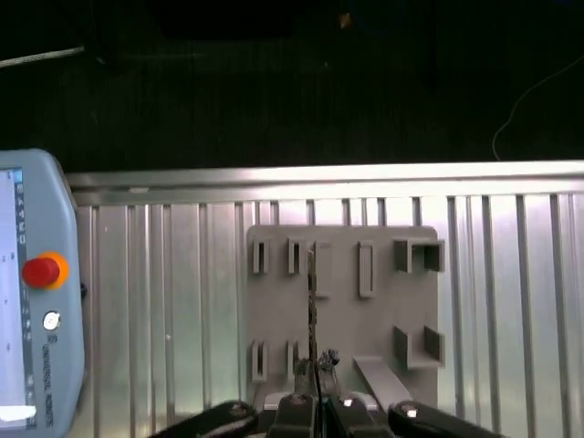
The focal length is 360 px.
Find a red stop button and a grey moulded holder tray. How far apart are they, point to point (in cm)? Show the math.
Red stop button: pixel (41, 271), depth ≈ 33.6 cm
Grey moulded holder tray: pixel (376, 271), depth ≈ 38.4 cm
Offset in the image plane ≈ 32.5 cm
Depth offset = 38.4 − 33.6 = 4.8 cm
Total distance = √(offset in the image plane² + depth offset²) = √(32.5² + 4.8²) = 32.9 cm
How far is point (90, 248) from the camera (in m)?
0.39
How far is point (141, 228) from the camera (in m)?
0.40
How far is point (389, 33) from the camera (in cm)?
120.9
